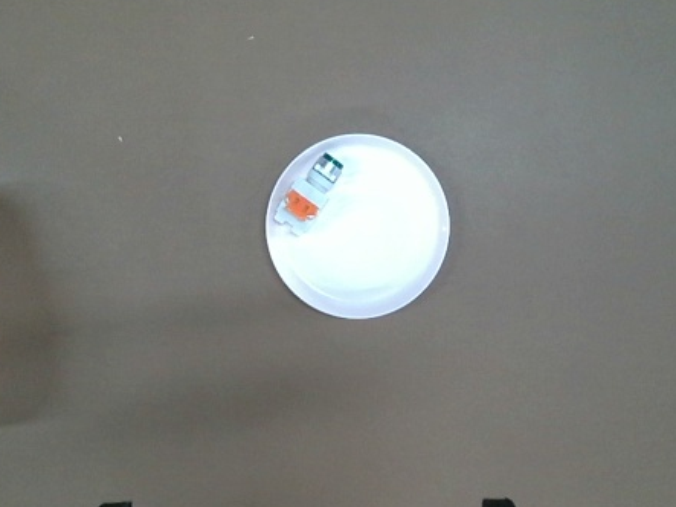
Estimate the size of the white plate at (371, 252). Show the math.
Actual span ≈ 18.4 cm
Edge pixels: (357, 135), (357, 318)
Span in the image = 318 - 135 = 183 px
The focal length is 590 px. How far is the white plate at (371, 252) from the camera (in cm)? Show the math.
Distance = focal length * actual span / span in the image = 590 * 18.4 / 183 = 59.3 cm
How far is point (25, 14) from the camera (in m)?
0.58
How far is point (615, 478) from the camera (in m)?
0.64
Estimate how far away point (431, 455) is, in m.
0.64
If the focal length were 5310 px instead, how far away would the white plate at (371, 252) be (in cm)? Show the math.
Distance = focal length * actual span / span in the image = 5310 * 18.4 / 183 = 533.9 cm
